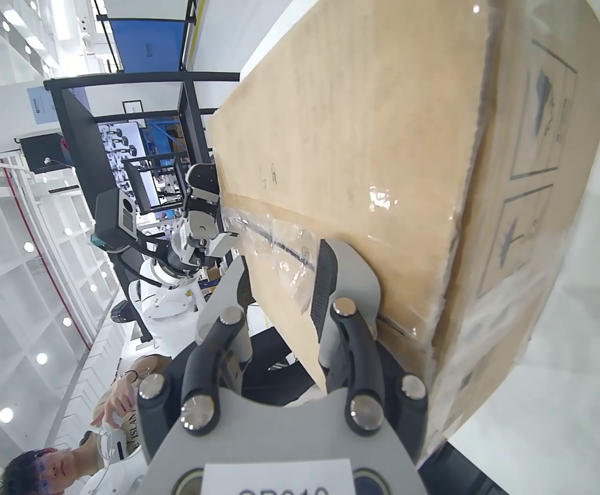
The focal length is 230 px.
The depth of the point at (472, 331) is 8 cm.
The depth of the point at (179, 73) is 64 cm.
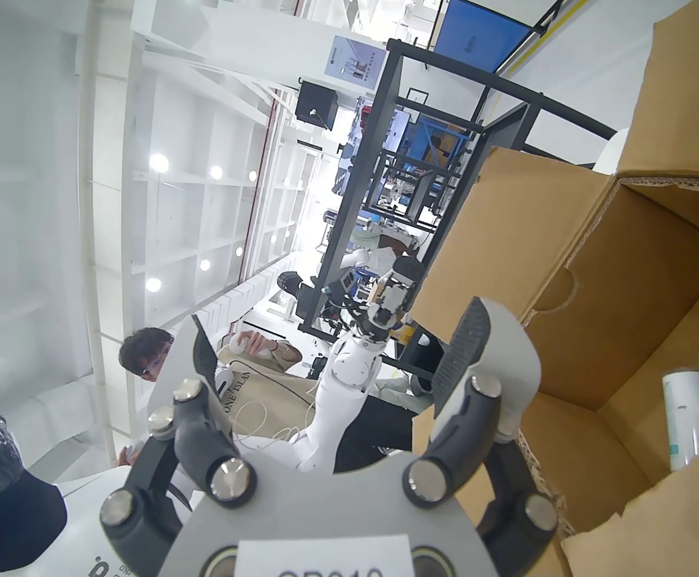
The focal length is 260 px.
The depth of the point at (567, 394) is 29 cm.
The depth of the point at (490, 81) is 56 cm.
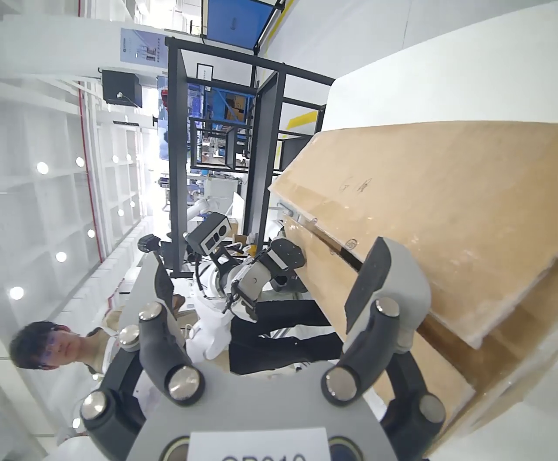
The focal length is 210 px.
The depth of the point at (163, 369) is 6 cm.
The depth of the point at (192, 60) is 284 cm.
